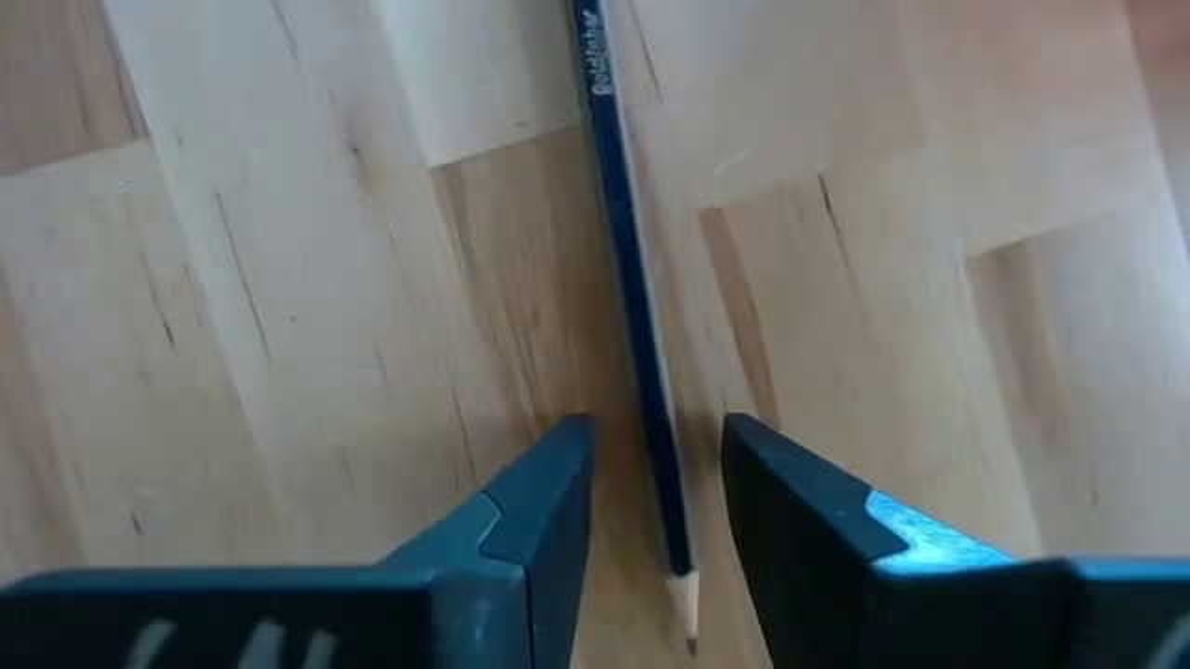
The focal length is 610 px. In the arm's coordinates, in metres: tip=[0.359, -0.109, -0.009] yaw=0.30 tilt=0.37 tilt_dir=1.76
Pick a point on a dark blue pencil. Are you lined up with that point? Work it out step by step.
Dark blue pencil: at (625, 279)
Spot straight below the gripper: (665, 437)
Error right in the picture ≈ -0.007 m
Error up in the picture ≈ 0.028 m
Picture right, in the arm's axes = (cos(yaw), sin(yaw)) = (cos(0.30), sin(0.30)) = (0.955, 0.296)
Picture up, in the arm's axes = (-sin(yaw), cos(yaw)) = (-0.296, 0.955)
Move = error right × picture right + error up × picture up = -0.007 × (0.955, 0.296) + 0.028 × (-0.296, 0.955) = (-0.015, 0.025) m
New position = tip + move = (0.359, -0.109) + (-0.015, 0.025) = (0.344, -0.084) m
Distance to move = √((-0.015)² + 0.025²) = 0.029 m
Lined up (within 0.02 m)? 0.029 ≥ 0.02, so no
